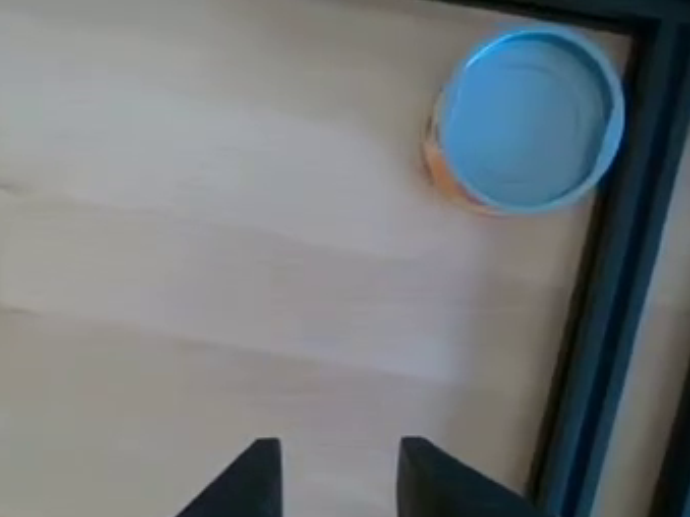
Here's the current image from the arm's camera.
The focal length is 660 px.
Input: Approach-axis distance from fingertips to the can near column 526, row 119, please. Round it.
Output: 15cm
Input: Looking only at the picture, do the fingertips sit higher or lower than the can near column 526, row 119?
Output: lower
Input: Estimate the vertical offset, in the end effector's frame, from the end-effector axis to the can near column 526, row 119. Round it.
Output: up by 5cm
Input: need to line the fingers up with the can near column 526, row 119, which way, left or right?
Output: right
